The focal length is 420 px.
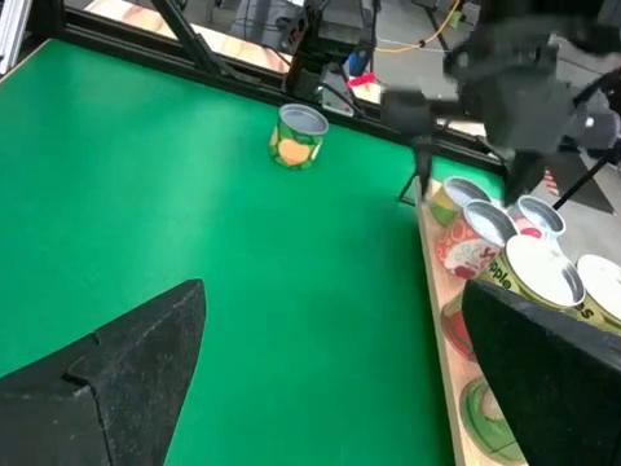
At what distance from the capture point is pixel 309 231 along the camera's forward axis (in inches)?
19.23

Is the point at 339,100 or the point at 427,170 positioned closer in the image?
the point at 427,170

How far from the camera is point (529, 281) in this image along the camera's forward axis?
318 millimetres

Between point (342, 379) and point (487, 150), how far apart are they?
1.779 feet

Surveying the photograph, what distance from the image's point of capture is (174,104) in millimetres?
574

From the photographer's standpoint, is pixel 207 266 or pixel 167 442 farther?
pixel 207 266

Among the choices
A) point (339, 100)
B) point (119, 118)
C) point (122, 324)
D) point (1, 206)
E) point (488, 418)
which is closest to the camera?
point (122, 324)

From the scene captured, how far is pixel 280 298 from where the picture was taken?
414 millimetres

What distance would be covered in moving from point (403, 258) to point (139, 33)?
523 mm

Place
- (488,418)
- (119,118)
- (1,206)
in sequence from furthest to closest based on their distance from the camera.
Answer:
(119,118)
(1,206)
(488,418)

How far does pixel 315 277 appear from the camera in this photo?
0.445 m

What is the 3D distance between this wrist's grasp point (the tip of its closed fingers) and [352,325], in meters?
0.320

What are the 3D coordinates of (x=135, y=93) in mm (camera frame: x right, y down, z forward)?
(-237, -188, 563)

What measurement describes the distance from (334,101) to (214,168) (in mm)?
260

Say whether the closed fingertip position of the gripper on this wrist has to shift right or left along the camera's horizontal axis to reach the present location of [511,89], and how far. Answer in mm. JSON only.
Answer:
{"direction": "right", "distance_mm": 132}

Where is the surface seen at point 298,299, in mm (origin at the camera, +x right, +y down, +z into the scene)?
(-12, 66, 420)

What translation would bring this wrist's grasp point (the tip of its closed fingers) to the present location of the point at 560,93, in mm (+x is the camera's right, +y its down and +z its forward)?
(162, -113, 179)

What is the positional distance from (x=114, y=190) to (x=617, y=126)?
1.512 ft

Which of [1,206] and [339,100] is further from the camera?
[339,100]

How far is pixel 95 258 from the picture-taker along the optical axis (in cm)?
38.0

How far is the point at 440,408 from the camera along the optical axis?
0.387 meters

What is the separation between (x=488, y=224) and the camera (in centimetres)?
43.3

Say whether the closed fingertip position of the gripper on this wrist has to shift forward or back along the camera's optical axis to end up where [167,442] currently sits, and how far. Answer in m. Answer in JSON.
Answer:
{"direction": "back", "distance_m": 0.024}

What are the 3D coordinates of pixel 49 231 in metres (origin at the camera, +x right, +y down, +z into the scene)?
(-0.241, -0.002, 0.384)

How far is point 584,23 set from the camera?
0.820ft

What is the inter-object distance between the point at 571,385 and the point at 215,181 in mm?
459

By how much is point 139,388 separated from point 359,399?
1.076 ft
